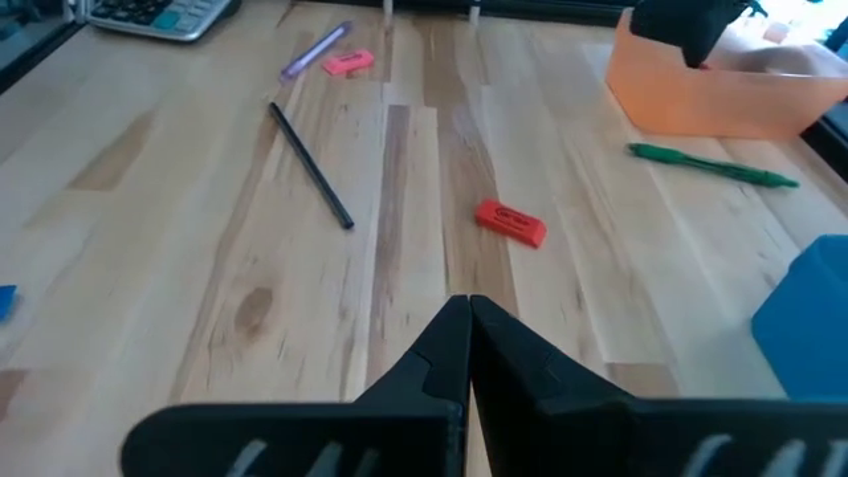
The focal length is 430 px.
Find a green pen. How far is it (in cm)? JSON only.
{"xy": [717, 164], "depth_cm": 36.3}
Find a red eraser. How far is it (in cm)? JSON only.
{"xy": [510, 221], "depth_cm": 29.7}
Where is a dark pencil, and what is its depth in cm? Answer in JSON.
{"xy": [312, 167], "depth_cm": 31.7}
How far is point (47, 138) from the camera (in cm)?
31.5
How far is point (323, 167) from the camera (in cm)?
32.2
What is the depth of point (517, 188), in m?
0.327
